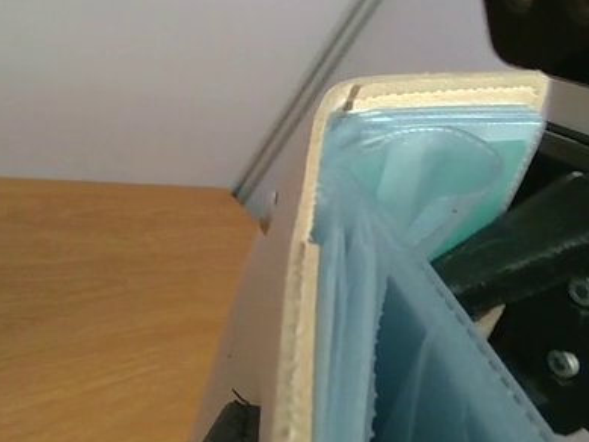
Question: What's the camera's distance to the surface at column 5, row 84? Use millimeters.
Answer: The surface at column 5, row 84 sits about 630 mm away.

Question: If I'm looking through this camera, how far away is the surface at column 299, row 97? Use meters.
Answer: Roughly 0.979 m.

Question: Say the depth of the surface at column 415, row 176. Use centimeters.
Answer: It's 12.0 cm away.

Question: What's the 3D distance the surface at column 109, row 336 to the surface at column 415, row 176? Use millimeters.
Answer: Best guess: 546 mm.

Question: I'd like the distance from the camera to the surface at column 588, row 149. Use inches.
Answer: Looks like 6.6 in.

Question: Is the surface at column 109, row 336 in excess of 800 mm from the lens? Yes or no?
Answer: no

